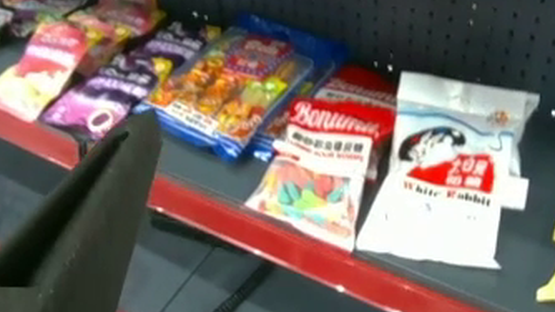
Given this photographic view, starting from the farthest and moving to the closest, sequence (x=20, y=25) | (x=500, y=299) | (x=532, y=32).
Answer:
(x=20, y=25)
(x=532, y=32)
(x=500, y=299)

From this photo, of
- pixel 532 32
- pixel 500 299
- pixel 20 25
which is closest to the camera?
pixel 500 299

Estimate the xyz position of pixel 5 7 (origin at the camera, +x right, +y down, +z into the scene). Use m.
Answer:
(-0.446, -0.247, 0.945)

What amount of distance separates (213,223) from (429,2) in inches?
14.63

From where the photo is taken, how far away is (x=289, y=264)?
1.953ft

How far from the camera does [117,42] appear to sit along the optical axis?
32.58 inches

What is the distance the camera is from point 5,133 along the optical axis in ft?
2.577

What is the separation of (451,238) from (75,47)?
1.885 ft

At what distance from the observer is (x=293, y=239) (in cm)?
57.5

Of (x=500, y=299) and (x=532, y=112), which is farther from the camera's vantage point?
(x=532, y=112)

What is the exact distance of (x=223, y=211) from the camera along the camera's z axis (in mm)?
613

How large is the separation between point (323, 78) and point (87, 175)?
64.1 centimetres

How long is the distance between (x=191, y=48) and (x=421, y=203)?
1.364 feet

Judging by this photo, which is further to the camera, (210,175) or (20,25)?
(20,25)

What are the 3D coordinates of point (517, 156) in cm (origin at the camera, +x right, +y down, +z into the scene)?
(27.6, 0.1, 60.1)

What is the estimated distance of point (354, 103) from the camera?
0.651 m

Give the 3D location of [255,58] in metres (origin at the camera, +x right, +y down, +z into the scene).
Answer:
(-0.027, -0.130, 0.736)

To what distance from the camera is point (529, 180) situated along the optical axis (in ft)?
1.955

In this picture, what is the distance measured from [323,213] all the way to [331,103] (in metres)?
0.147

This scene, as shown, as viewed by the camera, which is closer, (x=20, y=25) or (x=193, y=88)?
(x=193, y=88)

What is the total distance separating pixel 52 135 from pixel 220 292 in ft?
1.390

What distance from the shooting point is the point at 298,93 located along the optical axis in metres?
0.705

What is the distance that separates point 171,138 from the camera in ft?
2.234
